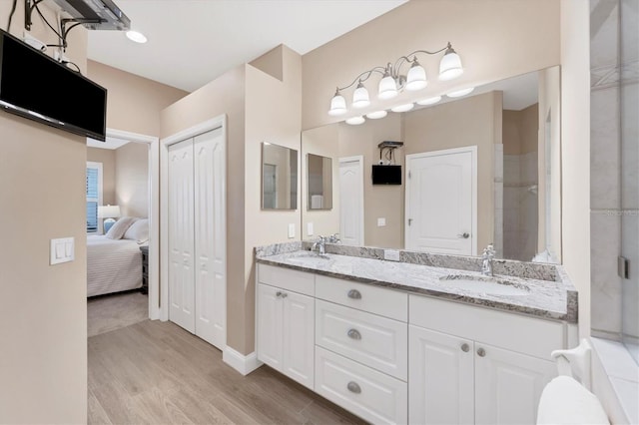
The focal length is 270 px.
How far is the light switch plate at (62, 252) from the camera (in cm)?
123.1
